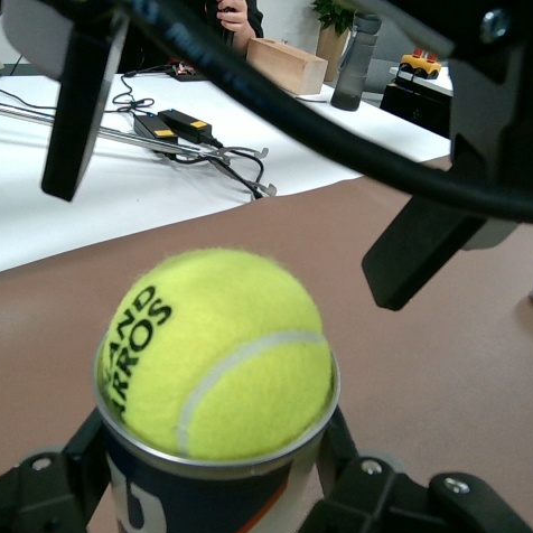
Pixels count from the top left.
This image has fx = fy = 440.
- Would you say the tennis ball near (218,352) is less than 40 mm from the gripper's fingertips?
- No
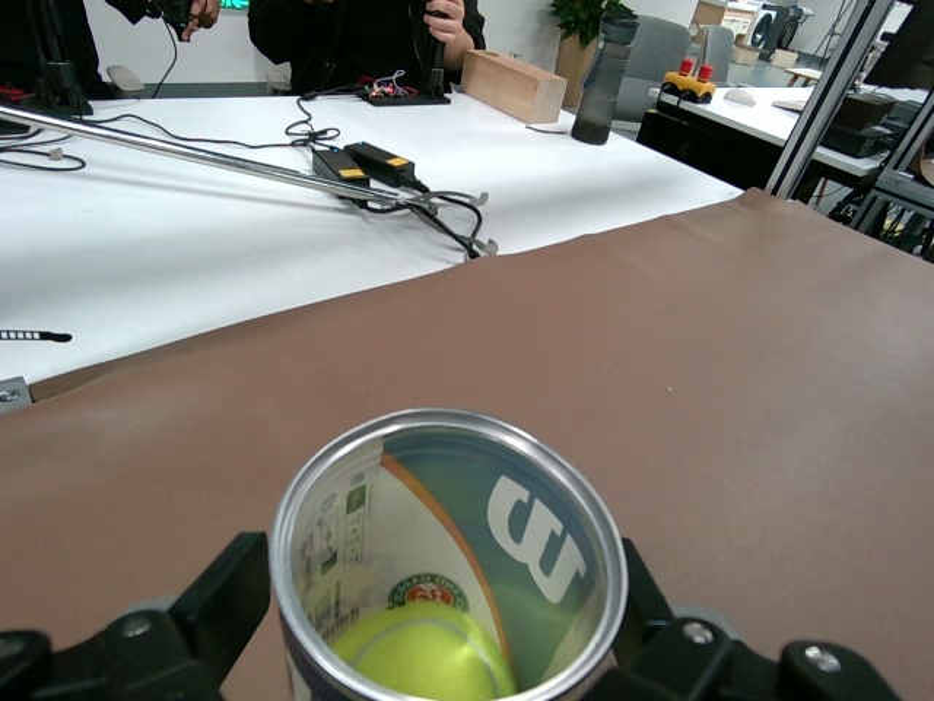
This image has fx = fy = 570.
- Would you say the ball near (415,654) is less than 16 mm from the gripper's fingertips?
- No
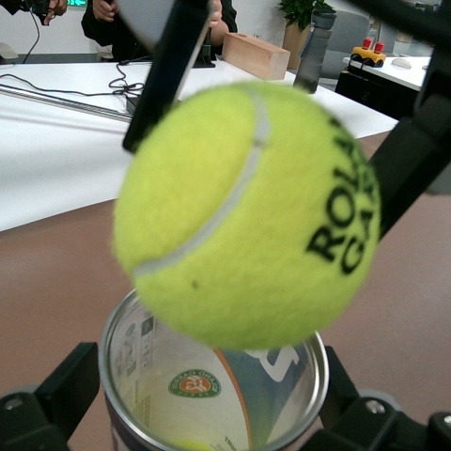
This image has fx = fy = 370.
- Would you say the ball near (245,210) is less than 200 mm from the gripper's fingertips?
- Yes
